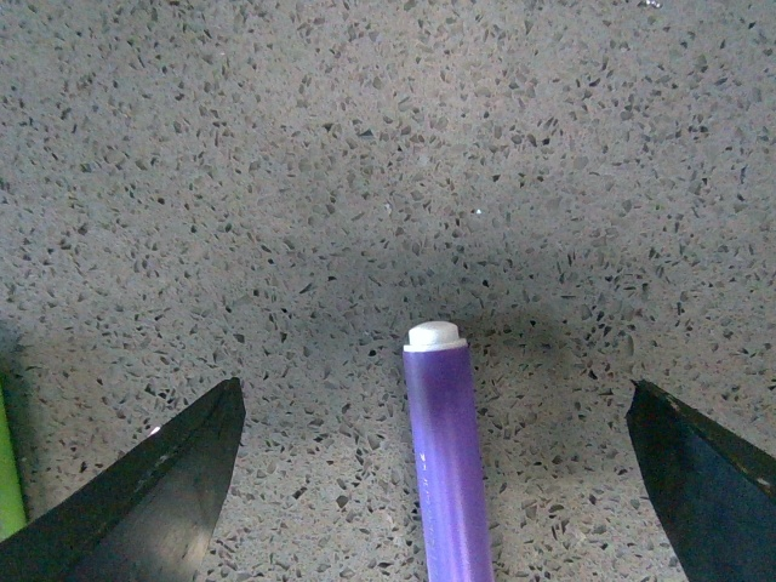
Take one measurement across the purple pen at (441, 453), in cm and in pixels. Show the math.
Real size ≈ 1.4 cm
Endpoints: (416, 456), (478, 449)
Size in the image = √((478 − 416)² + (456 − 449)²) = 62 px
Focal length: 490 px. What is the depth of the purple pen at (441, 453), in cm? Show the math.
Distance from the camera = focal length × real size ÷ size in the image = 490 × 1.4 ÷ 62 = 11.1 cm
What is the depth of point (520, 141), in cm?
12.4
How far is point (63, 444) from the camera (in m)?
0.126
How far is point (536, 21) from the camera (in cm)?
12.6
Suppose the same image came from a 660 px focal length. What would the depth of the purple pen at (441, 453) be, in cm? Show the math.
Distance from the camera = focal length × real size ÷ size in the image = 660 × 1.4 ÷ 62 = 14.9 cm
